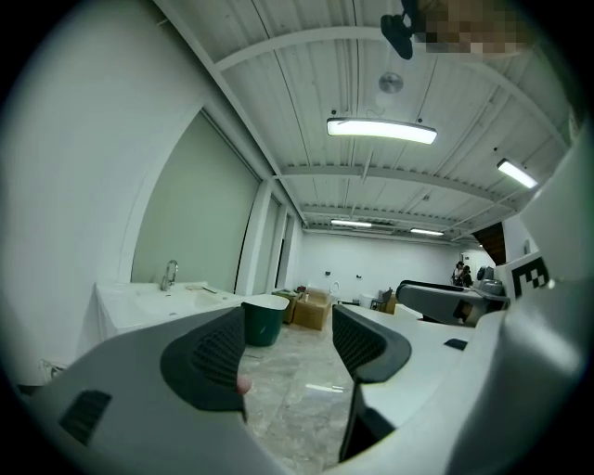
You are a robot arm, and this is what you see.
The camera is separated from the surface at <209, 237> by 1.44 m.
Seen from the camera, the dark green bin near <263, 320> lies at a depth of 1.40 m.
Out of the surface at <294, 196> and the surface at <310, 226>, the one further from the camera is the surface at <310, 226>.
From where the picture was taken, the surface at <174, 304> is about 0.80 m away.
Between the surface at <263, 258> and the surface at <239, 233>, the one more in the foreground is the surface at <239, 233>.
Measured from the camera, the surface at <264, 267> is 2.81 m away.
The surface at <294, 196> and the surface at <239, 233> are 1.68 m apart.
